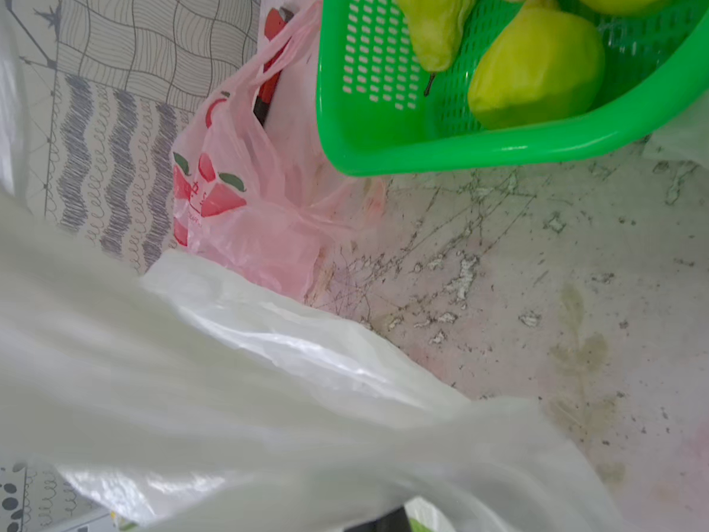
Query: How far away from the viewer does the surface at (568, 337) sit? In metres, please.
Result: 0.247
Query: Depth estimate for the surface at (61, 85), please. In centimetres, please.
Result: 56.4
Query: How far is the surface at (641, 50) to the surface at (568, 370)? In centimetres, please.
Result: 18.0
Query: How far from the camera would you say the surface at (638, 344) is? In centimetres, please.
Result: 21.7
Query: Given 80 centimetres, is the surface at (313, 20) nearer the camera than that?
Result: Yes
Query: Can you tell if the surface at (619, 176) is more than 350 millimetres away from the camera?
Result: No
